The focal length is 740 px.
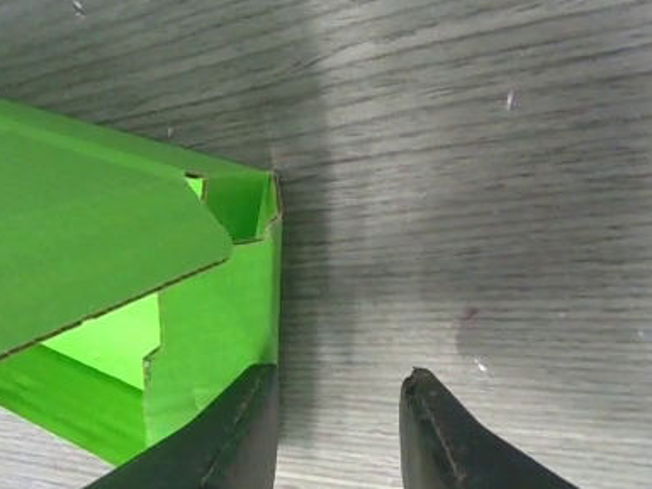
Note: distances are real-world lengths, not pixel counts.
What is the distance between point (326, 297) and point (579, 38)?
0.252ft

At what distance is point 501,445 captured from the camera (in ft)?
0.324

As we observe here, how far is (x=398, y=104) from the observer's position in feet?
0.464

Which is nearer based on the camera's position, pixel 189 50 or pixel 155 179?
pixel 155 179

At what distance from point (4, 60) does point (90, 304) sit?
4.74 inches

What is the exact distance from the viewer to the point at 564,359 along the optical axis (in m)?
0.142

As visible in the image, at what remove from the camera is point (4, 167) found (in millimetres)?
129

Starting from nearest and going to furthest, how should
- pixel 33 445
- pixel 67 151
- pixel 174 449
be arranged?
pixel 174 449, pixel 67 151, pixel 33 445

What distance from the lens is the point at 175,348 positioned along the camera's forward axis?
0.484 feet

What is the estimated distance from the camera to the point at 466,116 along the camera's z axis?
0.444 ft

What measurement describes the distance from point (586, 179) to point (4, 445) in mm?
231

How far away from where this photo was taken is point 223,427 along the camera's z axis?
0.107 m

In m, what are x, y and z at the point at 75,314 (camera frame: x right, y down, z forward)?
(-0.032, 0.009, 0.094)

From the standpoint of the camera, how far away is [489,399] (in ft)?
0.507

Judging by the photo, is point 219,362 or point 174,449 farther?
point 219,362

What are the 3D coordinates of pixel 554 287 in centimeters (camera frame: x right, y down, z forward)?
(4.3, 0.8, 13.8)

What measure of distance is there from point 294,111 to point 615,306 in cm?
7.4

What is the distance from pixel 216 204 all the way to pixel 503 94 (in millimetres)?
56

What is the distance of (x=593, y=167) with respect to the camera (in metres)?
0.127

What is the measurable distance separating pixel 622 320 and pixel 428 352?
42mm

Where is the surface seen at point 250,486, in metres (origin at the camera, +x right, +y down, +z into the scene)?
(-0.011, 0.035, 0.105)

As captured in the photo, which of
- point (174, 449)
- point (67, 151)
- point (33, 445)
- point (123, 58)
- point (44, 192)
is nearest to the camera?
point (174, 449)

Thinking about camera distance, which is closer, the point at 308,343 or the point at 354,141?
the point at 354,141
